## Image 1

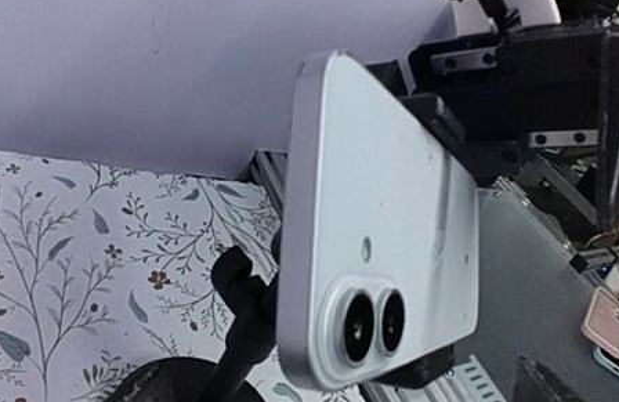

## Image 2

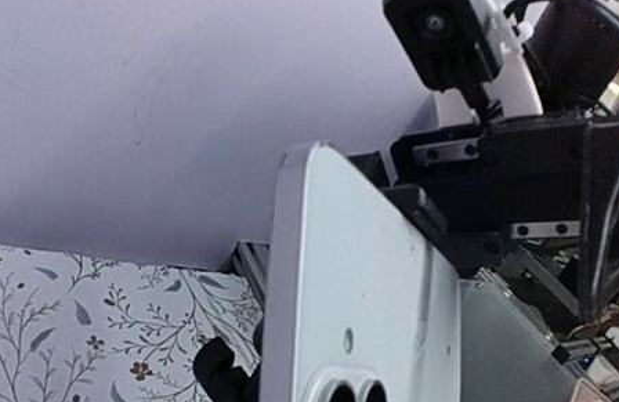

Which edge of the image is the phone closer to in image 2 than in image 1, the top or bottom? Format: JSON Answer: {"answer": "bottom"}
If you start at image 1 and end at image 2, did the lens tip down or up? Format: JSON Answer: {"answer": "up"}
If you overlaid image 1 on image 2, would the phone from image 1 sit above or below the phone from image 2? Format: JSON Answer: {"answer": "above"}
